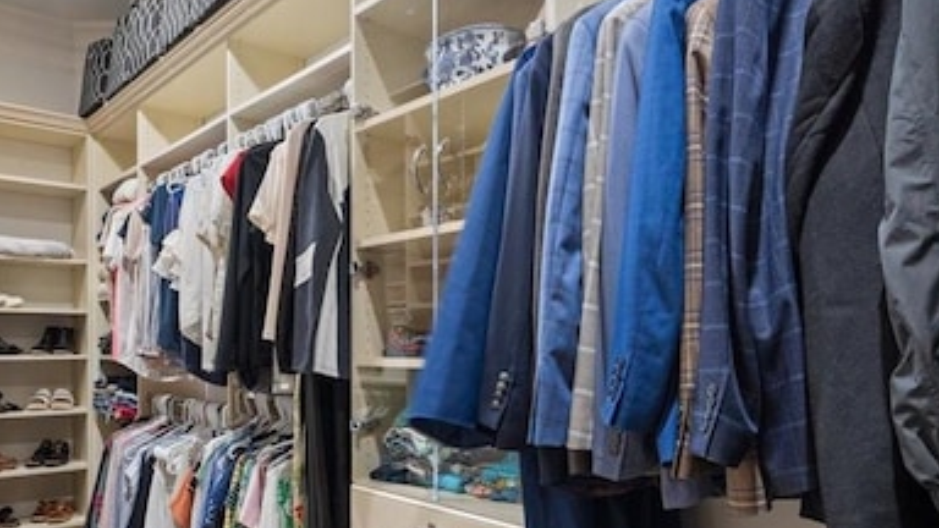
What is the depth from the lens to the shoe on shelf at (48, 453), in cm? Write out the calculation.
Edges: (26, 459), (70, 459)
Actual size across the view ≈ 22.2 cm
Apparent size = 70 - 26 = 44 px
Focal length ≈ 720 px
Distance = focal length * actual size / apparent size = 720 * 22.2 / 44 = 363.3 cm
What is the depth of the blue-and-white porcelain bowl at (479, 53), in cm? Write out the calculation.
Edges: (423, 74), (522, 34)
Actual size across the view ≈ 22.3 cm
Apparent size = sqrt((522 - 423)^2 + (74 - 34)^2) = 107 px
Distance = focal length * actual size / apparent size = 720 * 22.3 / 107 = 150.1 cm
